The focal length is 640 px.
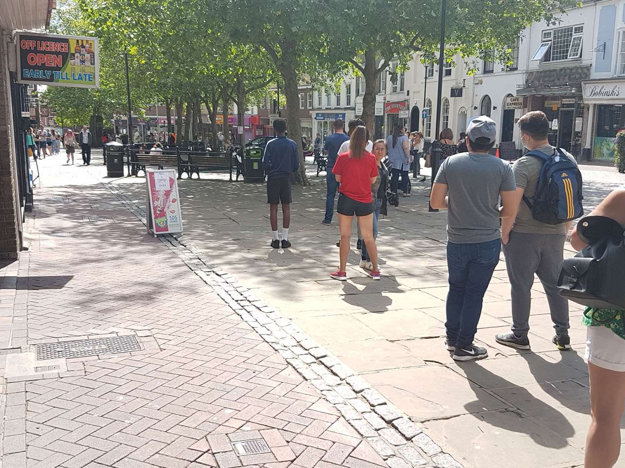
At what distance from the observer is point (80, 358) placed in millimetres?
4883

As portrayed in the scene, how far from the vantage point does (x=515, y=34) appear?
65.2ft

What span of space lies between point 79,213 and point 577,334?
10436mm

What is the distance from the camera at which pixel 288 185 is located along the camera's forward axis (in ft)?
30.0

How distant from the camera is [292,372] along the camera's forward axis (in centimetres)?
475

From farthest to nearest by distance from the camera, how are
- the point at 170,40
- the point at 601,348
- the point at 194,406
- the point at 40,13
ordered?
the point at 170,40
the point at 40,13
the point at 194,406
the point at 601,348

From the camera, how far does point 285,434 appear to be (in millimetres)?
3764

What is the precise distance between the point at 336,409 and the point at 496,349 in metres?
1.80

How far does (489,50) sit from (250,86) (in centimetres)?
1663

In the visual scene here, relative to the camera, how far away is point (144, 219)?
12389 millimetres

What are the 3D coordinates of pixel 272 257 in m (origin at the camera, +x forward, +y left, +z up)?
(8.80, 0.55, -0.33)

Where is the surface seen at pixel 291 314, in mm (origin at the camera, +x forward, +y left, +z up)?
(6168, 199, -775)

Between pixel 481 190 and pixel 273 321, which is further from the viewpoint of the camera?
pixel 273 321

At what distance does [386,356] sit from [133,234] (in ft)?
22.2

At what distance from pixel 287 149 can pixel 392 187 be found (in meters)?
6.23

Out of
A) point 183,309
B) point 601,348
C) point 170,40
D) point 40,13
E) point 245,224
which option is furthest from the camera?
point 170,40

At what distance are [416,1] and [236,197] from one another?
655 cm

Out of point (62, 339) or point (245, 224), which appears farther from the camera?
point (245, 224)

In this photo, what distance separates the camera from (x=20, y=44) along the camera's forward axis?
364 inches

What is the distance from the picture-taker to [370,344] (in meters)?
5.35

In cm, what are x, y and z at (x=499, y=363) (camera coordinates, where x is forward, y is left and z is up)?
(499, -144, -100)

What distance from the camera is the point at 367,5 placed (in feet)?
50.0
